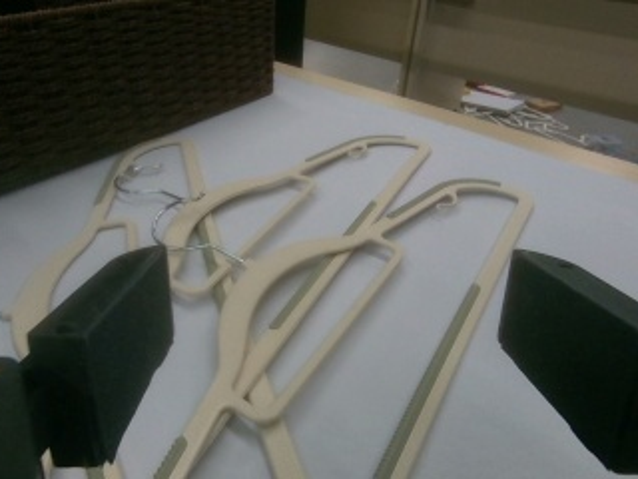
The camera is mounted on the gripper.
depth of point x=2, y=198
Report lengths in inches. Close to 13.0 in.
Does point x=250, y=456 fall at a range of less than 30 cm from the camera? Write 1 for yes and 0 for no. 1
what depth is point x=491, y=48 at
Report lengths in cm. The depth is 153.9 cm.
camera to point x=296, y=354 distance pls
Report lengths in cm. Somewhere near 23.1 cm.
